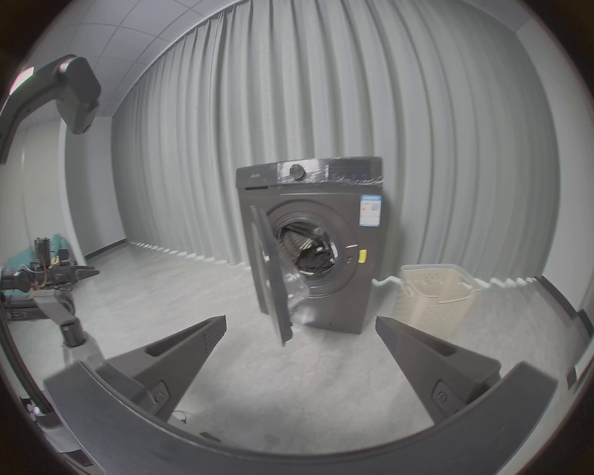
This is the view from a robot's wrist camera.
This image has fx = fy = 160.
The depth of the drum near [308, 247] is 0.997 m.
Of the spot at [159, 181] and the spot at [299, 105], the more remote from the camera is the spot at [159, 181].
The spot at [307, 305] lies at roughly 0.768 m from the camera.
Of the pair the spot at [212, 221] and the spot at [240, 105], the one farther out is the spot at [212, 221].
